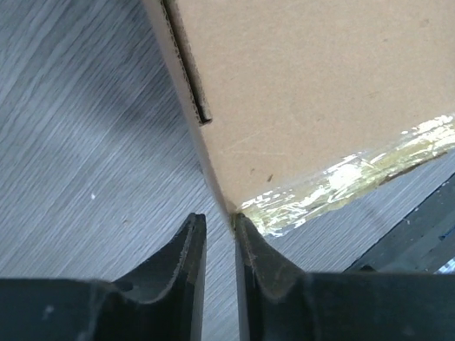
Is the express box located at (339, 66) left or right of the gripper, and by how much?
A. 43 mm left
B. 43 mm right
B
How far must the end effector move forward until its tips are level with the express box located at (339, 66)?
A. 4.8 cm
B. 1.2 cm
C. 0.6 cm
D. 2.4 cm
D
